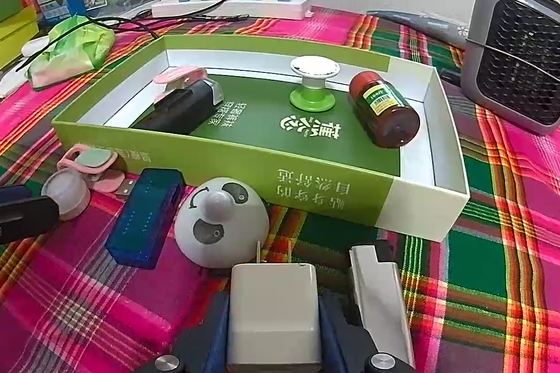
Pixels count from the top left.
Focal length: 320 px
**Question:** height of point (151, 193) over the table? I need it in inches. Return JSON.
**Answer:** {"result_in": 0.6}

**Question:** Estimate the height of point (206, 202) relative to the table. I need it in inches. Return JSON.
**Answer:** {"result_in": 0.9}

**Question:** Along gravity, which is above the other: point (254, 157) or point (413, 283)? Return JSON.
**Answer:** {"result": "point (254, 157)"}

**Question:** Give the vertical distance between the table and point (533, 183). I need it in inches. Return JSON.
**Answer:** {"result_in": 0.0}

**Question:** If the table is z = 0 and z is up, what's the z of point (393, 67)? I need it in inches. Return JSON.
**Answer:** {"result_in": 1.1}

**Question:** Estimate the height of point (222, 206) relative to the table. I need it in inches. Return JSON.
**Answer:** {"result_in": 0.9}

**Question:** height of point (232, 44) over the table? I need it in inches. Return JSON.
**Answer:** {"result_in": 1.1}

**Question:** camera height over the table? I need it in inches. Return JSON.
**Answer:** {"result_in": 4.9}

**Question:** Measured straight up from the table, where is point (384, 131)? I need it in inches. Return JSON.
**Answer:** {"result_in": 0.6}

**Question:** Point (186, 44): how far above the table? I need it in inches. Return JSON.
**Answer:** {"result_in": 1.1}

